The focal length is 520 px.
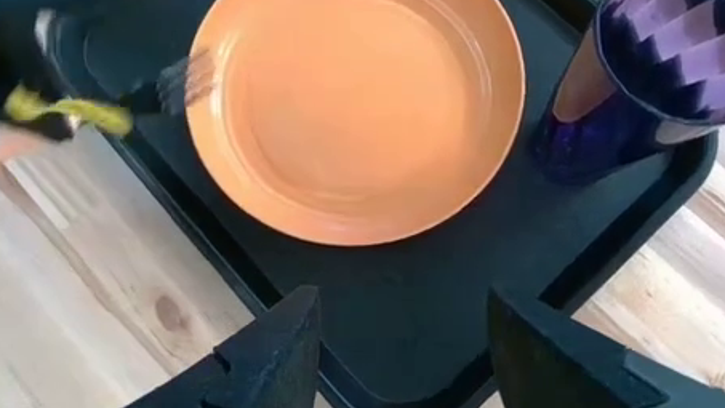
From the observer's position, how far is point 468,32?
409 mm

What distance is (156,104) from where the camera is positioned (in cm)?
41.9

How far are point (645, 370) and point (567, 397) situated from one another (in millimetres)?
11

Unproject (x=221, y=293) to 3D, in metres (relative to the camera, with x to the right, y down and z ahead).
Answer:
(-0.105, 0.067, 0.386)

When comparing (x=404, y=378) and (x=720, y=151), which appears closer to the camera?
(x=404, y=378)

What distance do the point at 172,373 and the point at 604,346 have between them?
0.360 m

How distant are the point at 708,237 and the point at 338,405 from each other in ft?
0.971

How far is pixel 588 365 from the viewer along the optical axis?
6.9 cm

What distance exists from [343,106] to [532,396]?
0.348 meters

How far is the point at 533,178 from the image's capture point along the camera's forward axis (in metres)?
0.397

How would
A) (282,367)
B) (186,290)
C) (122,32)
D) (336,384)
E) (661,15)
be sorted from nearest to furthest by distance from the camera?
(282,367), (661,15), (336,384), (186,290), (122,32)

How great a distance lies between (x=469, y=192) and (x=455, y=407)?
0.477 ft

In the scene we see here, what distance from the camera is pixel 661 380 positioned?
66mm

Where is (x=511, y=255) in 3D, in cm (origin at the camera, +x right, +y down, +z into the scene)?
(11.0, 3.8, 38.2)

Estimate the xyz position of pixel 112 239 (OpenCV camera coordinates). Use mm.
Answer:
(-194, 27, 399)

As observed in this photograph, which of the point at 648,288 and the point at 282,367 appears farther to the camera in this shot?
the point at 648,288

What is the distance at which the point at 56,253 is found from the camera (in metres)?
0.398

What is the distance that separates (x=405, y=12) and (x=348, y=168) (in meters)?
0.140

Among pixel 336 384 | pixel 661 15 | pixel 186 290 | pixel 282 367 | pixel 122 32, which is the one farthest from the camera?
pixel 122 32

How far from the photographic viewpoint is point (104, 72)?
43.2cm

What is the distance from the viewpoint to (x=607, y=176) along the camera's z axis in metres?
0.394

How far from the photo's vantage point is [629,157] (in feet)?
1.002

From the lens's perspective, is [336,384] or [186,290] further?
[186,290]
